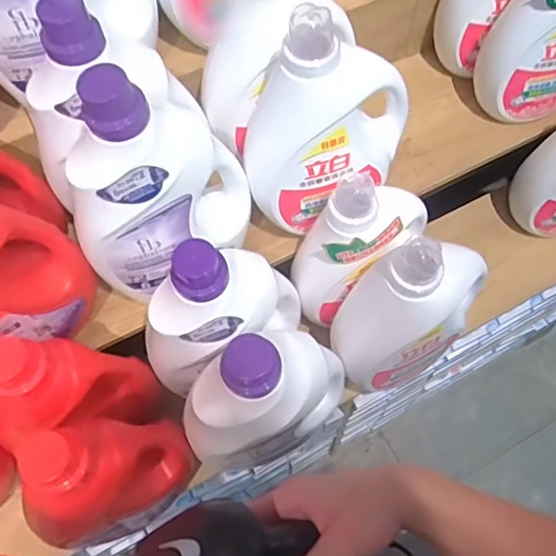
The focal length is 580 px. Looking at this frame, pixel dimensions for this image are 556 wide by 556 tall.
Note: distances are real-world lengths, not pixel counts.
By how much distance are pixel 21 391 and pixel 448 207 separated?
0.848 metres

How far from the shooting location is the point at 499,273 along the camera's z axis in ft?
3.630

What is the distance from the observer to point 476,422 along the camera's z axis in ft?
5.628

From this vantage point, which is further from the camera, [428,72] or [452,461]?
[452,461]

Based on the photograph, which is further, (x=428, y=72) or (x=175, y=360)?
(x=428, y=72)

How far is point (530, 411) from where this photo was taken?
1.755 meters

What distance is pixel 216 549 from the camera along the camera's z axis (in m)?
0.400

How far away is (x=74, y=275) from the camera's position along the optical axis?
29.20 inches

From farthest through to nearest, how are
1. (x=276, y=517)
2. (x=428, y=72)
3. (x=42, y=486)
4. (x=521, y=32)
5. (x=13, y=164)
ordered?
(x=428, y=72) > (x=521, y=32) > (x=13, y=164) > (x=42, y=486) > (x=276, y=517)

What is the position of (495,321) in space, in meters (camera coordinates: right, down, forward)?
(0.394, 0.080, 1.022)

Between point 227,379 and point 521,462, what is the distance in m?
1.435

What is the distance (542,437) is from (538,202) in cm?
106.4

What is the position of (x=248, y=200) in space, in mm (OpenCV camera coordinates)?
(-40, -104, 778)

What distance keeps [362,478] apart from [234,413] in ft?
0.628

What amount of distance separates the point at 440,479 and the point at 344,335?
35.5 centimetres

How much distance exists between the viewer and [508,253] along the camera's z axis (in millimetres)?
1072

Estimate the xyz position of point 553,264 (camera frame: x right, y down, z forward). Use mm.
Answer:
(516, -25, 1052)

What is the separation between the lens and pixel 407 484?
0.446 metres

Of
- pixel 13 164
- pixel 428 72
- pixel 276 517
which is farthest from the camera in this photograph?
pixel 428 72

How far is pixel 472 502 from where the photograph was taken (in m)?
0.432

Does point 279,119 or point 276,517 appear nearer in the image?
point 276,517

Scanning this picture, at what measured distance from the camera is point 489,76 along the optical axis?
0.917 m

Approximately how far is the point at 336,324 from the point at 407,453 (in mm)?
1008
